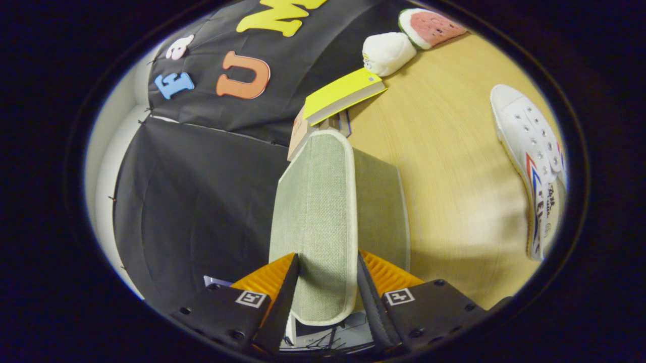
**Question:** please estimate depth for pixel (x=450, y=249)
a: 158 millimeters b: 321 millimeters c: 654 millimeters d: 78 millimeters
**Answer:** a

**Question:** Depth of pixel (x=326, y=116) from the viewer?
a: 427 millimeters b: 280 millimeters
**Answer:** a

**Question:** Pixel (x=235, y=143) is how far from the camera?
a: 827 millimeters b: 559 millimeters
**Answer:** a

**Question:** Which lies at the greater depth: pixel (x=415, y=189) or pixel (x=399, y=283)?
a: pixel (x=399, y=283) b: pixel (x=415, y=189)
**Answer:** b

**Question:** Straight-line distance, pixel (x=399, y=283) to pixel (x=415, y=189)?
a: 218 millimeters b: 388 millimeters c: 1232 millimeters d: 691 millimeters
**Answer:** a

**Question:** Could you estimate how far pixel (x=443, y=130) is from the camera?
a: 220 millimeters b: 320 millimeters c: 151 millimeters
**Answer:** a

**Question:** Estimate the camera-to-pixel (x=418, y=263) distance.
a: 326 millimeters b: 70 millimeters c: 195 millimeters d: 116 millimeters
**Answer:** c

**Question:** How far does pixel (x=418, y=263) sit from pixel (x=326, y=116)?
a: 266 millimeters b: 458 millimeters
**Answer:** b

